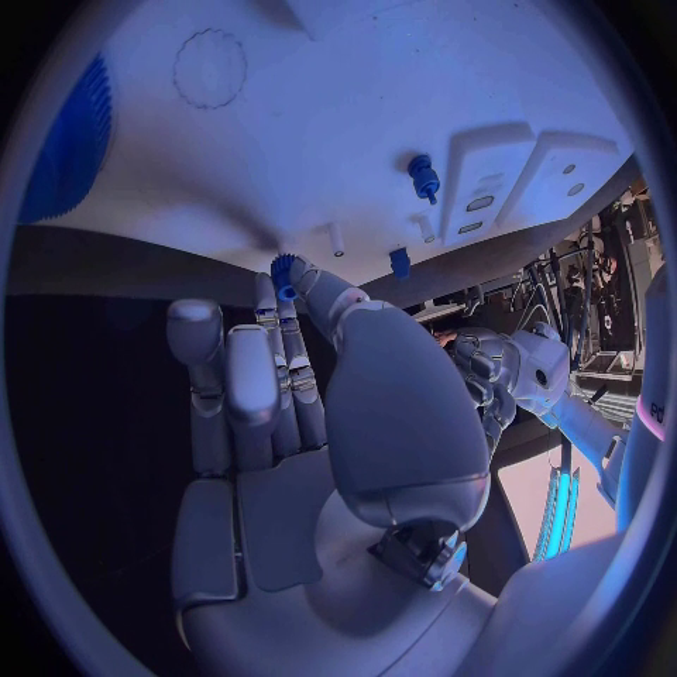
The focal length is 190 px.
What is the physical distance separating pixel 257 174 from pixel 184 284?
0.127 m

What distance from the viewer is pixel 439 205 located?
0.398ft

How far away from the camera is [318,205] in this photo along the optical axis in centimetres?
10.6

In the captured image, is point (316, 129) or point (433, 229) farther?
point (433, 229)

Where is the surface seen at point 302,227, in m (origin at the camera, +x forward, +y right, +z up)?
(0.122, -0.022, 0.061)

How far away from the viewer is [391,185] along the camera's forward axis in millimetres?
100

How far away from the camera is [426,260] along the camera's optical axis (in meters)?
0.238

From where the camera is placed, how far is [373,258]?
0.200 meters

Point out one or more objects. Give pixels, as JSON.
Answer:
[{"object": "small toothed blue gear", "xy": [287, 274]}]

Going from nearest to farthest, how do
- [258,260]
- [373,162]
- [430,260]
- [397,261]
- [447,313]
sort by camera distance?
1. [373,162]
2. [258,260]
3. [397,261]
4. [430,260]
5. [447,313]

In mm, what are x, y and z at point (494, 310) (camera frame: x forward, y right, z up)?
(1157, 1241, 168)

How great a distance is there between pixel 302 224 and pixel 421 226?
0.097 m

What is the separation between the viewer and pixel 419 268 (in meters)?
0.268

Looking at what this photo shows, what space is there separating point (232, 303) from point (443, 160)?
0.243 m

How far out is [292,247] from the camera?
0.142 metres

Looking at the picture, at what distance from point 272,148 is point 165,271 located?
0.124 metres

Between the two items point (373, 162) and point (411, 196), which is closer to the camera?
point (373, 162)

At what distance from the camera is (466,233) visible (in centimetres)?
15.5
